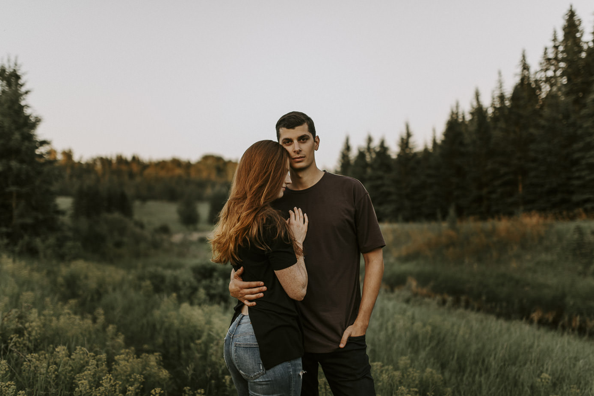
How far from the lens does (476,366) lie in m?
5.17

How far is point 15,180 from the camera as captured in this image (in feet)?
61.5

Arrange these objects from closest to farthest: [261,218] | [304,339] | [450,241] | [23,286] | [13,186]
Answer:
[261,218]
[304,339]
[23,286]
[13,186]
[450,241]

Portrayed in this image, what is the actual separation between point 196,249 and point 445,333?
38666mm

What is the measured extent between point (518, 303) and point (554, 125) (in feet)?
72.8

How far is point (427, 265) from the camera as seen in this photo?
20.4 meters

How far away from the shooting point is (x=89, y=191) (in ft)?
127

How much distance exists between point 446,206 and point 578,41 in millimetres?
24036

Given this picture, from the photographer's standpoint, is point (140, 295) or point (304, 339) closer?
point (304, 339)

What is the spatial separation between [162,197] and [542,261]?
62958 mm

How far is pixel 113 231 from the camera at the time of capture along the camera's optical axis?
3402cm

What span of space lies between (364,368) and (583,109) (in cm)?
3287

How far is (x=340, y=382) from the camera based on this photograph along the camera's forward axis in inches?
90.1

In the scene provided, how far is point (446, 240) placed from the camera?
73.1ft

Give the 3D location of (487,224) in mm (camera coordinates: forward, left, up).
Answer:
(21556, -11882, -1685)

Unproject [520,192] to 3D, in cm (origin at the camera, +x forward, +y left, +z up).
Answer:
(2990, -1932, 44)

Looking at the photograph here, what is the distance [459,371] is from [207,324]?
13.9 ft

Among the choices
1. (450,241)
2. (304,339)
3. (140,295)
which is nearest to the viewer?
(304,339)

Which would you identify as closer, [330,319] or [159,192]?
[330,319]

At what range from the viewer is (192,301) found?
9.54 metres

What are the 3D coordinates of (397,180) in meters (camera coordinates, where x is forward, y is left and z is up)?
(44.21, -12.96, 2.30)

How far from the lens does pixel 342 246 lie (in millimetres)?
2438

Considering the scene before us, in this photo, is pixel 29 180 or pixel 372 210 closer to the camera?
pixel 372 210
